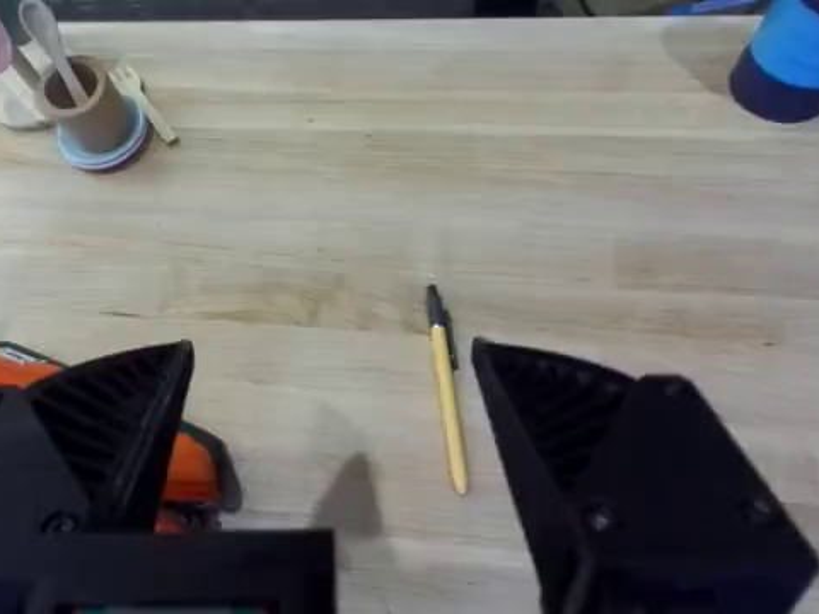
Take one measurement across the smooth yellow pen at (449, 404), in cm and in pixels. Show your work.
Actual size ~ 14.6 cm
Edge pixels: (435, 285), (461, 494)
Apparent size = sqrt((461 - 435)**2 + (494 - 285)**2) = 211 px
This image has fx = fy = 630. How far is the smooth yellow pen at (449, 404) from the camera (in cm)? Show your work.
Depth = focal length * actual size / apparent size = 630 * 14.6 / 211 = 43.6 cm
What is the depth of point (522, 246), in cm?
46.6
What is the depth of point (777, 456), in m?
0.384
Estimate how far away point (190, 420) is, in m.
0.440
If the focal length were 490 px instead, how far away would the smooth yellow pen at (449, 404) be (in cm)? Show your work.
Depth = focal length * actual size / apparent size = 490 * 14.6 / 211 = 33.9 cm
